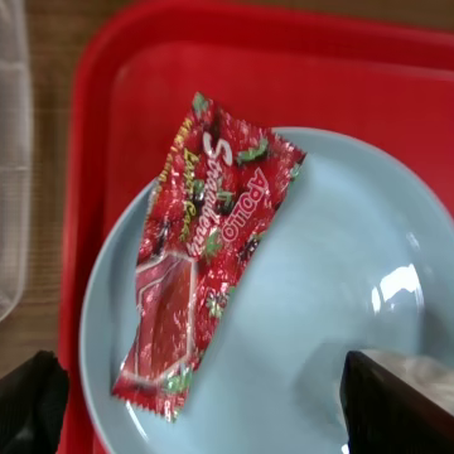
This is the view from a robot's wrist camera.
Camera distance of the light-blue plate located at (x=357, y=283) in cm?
20.3 centimeters.
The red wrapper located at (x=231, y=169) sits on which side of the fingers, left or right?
Right.
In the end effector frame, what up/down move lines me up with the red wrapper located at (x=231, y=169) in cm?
1.8 centimeters up.
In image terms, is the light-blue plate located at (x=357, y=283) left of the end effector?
No.
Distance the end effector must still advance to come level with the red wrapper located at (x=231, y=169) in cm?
9.5 centimeters.
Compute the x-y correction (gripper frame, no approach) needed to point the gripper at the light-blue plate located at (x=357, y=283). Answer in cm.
7.6 centimeters right, 4.2 centimeters down.
